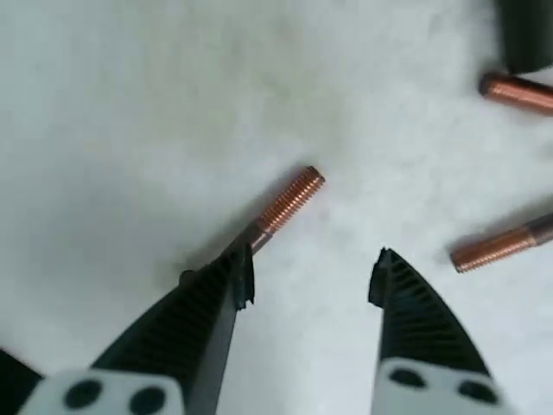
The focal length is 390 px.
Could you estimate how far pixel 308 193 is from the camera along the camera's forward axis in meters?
0.15

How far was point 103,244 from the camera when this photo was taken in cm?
16.5

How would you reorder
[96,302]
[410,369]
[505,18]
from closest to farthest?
[410,369], [505,18], [96,302]

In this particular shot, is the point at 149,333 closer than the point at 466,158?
Yes

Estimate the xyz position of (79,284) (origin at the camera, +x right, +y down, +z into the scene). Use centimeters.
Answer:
(-8.9, 3.3, 17.0)

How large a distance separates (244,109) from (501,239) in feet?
0.37

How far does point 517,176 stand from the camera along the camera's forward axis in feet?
0.50

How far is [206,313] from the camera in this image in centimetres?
9.7

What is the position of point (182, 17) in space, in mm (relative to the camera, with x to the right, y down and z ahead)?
(-36, -68, 140)

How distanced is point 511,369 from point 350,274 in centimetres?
8.7

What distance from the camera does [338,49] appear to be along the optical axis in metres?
0.14

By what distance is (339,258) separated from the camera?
163 millimetres

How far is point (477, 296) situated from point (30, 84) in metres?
0.20

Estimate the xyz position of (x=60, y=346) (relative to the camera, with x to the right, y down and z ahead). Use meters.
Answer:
(-0.102, 0.063, 0.178)

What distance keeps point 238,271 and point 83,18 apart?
0.354 feet

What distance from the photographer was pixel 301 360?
0.18 meters

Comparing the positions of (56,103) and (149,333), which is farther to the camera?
(56,103)

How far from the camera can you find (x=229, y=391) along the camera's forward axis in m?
0.18

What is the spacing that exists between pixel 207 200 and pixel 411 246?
0.281 feet

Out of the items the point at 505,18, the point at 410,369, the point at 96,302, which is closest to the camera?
the point at 410,369

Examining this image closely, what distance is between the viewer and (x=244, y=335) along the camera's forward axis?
173 millimetres

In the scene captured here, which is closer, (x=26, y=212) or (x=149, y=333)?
(x=149, y=333)

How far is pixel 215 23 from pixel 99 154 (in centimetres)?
6.7
